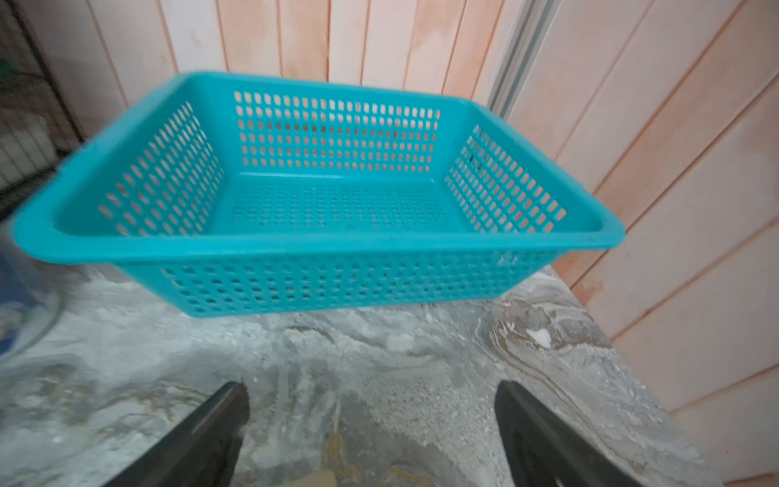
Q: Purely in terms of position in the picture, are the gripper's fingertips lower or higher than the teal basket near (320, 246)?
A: In the picture, the gripper's fingertips appear lower than the teal basket near (320, 246).
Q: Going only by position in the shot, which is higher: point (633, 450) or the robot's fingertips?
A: The robot's fingertips are higher in the shot.
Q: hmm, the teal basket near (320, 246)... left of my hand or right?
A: Left, judging by the image.
